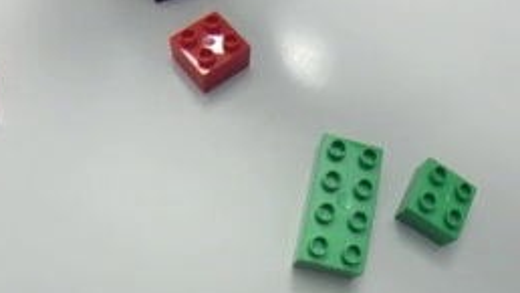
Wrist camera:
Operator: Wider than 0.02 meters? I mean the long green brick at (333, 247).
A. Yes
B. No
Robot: A
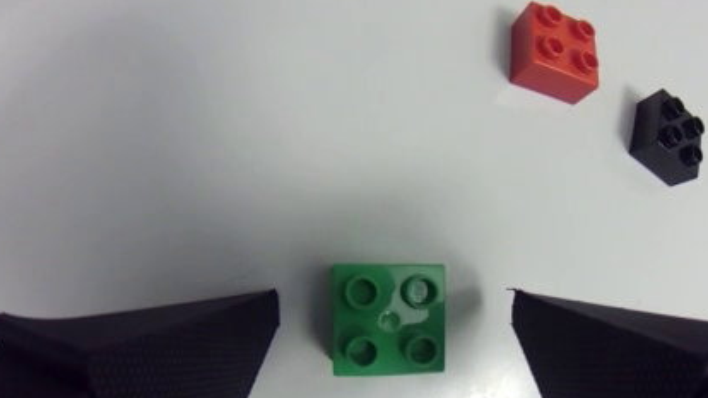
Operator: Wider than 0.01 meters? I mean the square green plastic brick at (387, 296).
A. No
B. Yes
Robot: B
